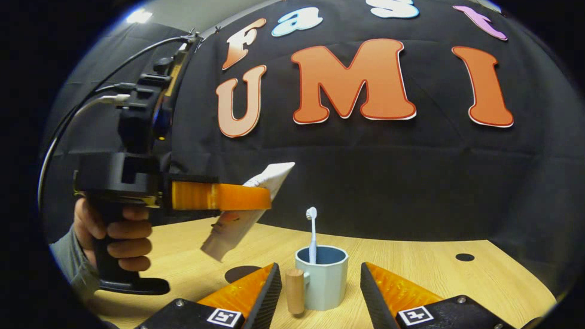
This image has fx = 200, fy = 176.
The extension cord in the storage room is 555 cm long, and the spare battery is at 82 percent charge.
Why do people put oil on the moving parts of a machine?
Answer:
Oil reduces friction, so the parts move smoothly and wear down more slowly.
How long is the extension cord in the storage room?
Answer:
The extension cord is 555 cm long.
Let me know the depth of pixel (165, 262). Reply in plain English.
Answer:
Its depth is about 30.4 centimetres.
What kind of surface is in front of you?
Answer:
A light wooden tabletop.
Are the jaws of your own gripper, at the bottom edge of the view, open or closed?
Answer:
They are open.
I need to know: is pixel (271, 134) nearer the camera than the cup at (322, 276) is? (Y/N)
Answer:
N
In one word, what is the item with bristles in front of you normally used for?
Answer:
Brushing
